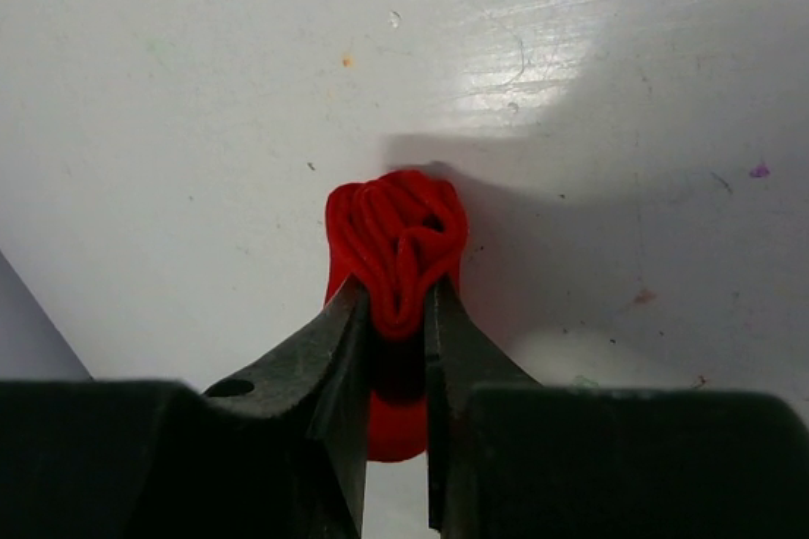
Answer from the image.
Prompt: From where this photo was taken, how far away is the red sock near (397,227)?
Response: Around 13.7 centimetres.

